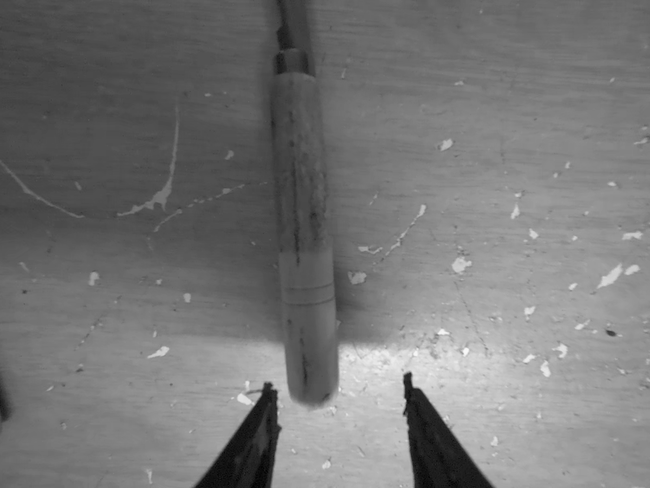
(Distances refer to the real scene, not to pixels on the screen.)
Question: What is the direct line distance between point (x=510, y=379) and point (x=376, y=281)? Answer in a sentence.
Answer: A straight line from point (x=510, y=379) to point (x=376, y=281) would be 8.4 centimetres long.

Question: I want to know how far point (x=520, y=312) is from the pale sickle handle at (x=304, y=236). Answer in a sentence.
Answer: As the crow flies, point (x=520, y=312) to the pale sickle handle at (x=304, y=236) is 11.1 centimetres.

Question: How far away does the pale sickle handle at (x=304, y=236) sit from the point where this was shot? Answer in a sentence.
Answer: The distance between the lens and the pale sickle handle at (x=304, y=236) is 11.3 centimetres.

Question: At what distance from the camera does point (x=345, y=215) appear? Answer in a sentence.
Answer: The camera is separated from point (x=345, y=215) by 12.8 centimetres.

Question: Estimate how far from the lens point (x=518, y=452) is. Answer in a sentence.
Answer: From the viewpoint of this photo, point (x=518, y=452) is 13.9 centimetres away.

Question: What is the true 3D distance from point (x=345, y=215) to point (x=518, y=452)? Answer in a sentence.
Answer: The direct distance between point (x=345, y=215) and point (x=518, y=452) works out to 14.9 centimetres.

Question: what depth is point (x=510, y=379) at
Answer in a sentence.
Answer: Along the camera's viewing axis, point (x=510, y=379) is 13.4 centimetres out.

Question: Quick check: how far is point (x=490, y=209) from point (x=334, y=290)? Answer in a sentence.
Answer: A straight line from point (x=490, y=209) to point (x=334, y=290) would be 8.1 centimetres long.

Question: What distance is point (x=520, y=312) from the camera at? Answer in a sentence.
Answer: The camera sees point (x=520, y=312) at a depth of 13.0 centimetres.

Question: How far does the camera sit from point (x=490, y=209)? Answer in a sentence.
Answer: Measured from the camera, point (x=490, y=209) is 12.4 centimetres away.

